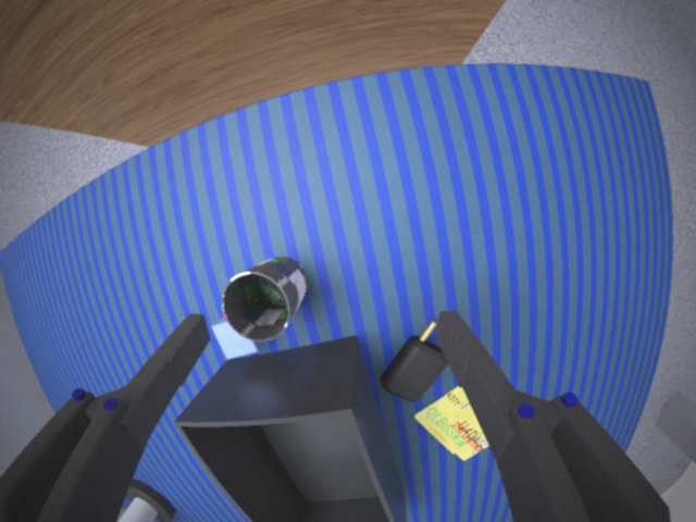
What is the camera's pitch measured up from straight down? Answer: 11°.
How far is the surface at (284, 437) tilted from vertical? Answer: 90°.
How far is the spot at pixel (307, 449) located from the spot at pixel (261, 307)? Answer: 142 millimetres.
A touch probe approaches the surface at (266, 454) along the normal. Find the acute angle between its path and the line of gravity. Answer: 90°.
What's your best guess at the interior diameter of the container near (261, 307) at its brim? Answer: 36 millimetres.
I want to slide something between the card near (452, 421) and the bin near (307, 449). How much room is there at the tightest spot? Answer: 26 millimetres.
